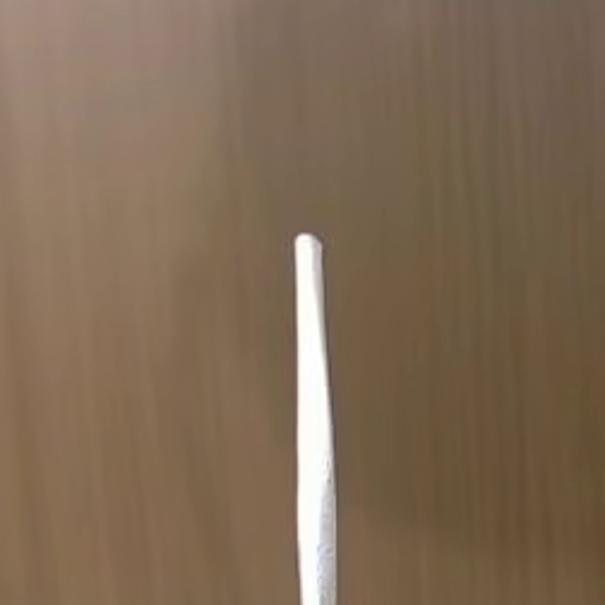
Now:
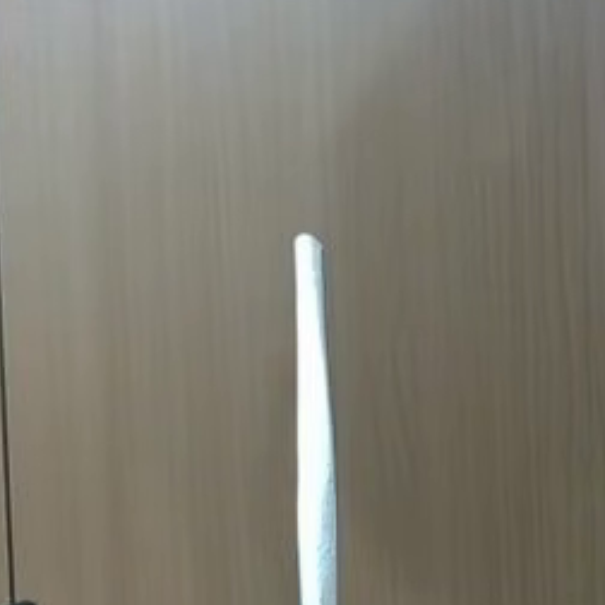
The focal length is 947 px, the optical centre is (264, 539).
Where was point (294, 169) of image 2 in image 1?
[190, 48]
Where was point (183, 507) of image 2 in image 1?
[91, 413]
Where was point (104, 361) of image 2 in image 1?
[2, 263]
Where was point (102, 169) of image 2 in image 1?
out of view
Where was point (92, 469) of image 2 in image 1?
out of view
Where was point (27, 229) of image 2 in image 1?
out of view
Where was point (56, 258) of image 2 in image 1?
out of view
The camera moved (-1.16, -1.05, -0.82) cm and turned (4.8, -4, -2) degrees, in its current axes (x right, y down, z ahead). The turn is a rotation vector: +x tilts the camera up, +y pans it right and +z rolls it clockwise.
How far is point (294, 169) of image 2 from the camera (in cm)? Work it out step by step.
Match in image 1: (190, 48)
Lens distortion: too large to triangulate
Estimated depth: about 50.2 cm
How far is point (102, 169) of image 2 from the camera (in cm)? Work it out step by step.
Match in image 1: out of view, so can't triangulate
Estimated depth: about 59.6 cm
